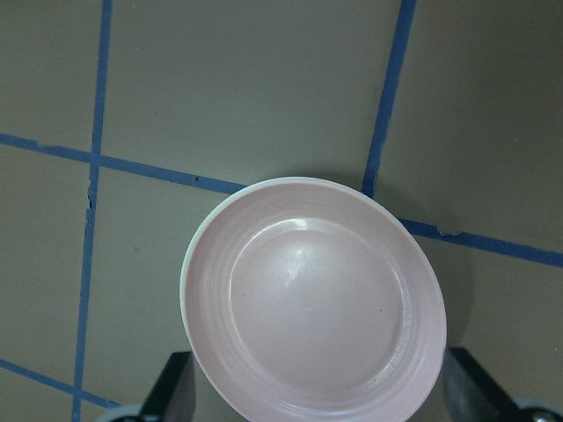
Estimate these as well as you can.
As far as I can tell, the spot at pixel <38, 94> is 0.377m from the camera.
The depth at the spot at pixel <189, 117> is 0.340m.
The depth at the spot at pixel <329, 171> is 0.315m.
For the spot at pixel <117, 394> versus the spot at pixel <215, 319>, closer to the camera is the spot at pixel <215, 319>.
The z-distance from the camera to the spot at pixel <481, 267> is 0.296m.
The segment joining the spot at pixel <38, 94> and the spot at pixel <215, 319> has a length of 0.264m.
In camera coordinates, the spot at pixel <383, 143> has a depth of 0.301m.
